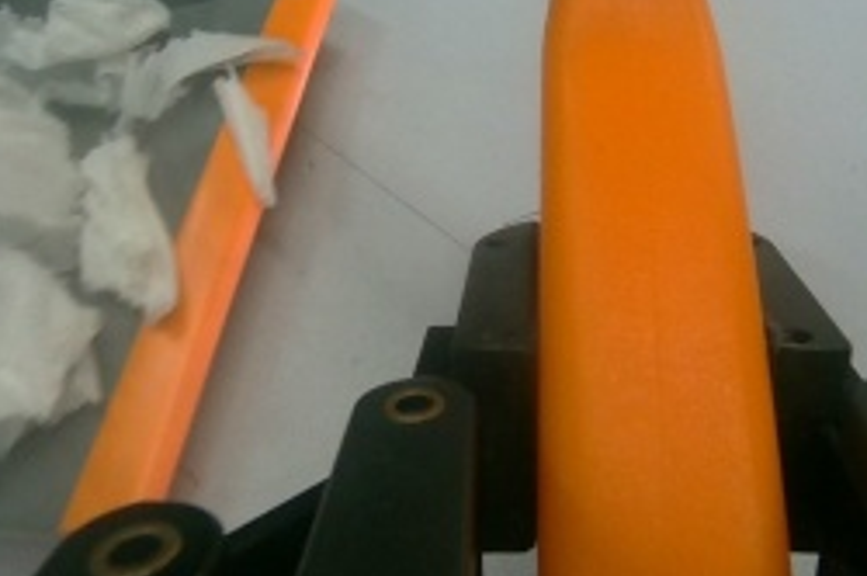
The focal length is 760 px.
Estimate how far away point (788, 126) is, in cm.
22.2
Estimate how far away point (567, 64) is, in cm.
9.4
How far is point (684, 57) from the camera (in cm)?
9.3
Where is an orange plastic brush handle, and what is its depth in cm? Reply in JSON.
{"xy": [667, 563], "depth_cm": 6.5}
